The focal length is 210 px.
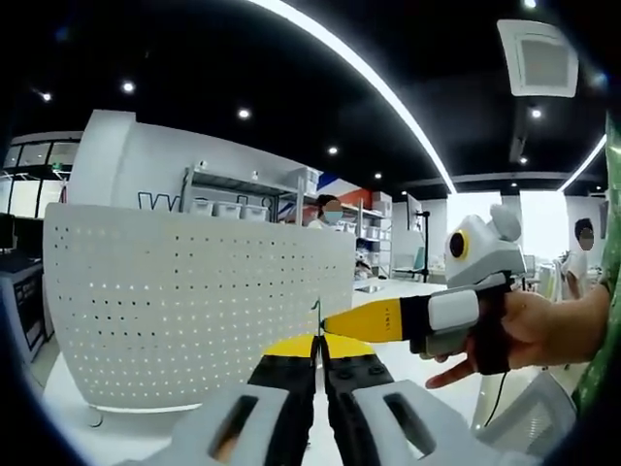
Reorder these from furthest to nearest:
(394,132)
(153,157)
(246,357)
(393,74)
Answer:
1. (394,132)
2. (153,157)
3. (393,74)
4. (246,357)

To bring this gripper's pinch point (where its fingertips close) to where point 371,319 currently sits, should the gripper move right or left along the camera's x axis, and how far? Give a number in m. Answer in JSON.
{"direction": "right", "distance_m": 0.035}

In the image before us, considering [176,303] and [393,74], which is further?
[393,74]

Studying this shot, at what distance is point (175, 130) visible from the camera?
6.654 ft

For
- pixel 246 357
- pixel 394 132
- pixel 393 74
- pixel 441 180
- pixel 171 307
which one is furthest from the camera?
pixel 441 180

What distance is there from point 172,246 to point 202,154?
2771mm

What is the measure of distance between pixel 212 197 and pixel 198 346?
104.71 inches

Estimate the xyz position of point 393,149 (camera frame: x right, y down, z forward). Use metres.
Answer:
(1.490, -1.699, 3.461)

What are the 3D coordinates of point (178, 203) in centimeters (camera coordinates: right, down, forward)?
(-176.0, -44.3, 217.7)

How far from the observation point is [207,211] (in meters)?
1.978

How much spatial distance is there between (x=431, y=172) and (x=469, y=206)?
5.269ft

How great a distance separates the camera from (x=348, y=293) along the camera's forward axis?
0.554 m

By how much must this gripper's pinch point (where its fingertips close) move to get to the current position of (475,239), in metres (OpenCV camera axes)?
(0.134, -0.049, 0.006)

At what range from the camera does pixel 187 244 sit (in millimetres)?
275

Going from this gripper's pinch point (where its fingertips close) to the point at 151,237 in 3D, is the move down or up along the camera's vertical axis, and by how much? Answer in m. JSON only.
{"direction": "up", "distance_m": 0.051}

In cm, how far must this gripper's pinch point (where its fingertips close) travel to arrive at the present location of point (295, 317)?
32.6

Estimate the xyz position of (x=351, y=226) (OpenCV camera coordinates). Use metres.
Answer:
(0.717, -0.224, 4.014)

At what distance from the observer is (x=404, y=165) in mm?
4110

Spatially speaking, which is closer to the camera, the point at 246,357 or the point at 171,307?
the point at 171,307

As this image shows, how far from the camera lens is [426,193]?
5149 mm

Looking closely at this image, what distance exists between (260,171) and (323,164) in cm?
147.0

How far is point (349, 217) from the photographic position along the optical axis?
420.5cm

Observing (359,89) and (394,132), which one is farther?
(394,132)

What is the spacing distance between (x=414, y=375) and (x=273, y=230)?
50.6 centimetres

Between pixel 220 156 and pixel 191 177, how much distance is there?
100.9cm

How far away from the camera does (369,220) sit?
473.7cm

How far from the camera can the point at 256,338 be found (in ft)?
1.170
